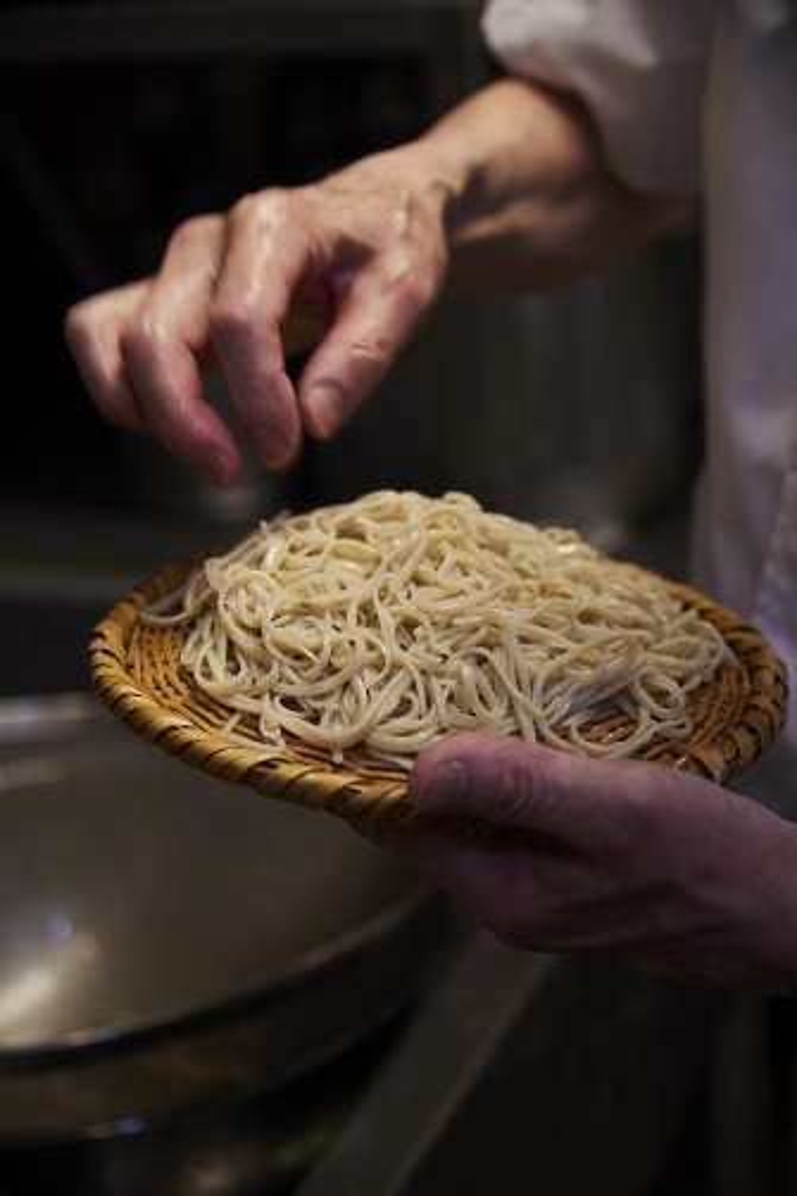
The estimated depth of the woven bamboo basket at column 374, row 785 from the camera is 61.7 centimeters.
Going straight from the pile of noodles at column 434, row 633 to the woven bamboo basket at column 374, row 785 covers 9.9 centimeters.
From the viewpoint of this photo, the spot at column 384, row 709 is 66.7 centimeters away.
Seen from the camera, the pile of noodles at column 434, row 633 lies at a depth of 70.4 centimeters.
The spot at column 691, row 70 and the spot at column 134, row 926 sit about 41.6 centimeters from each other.
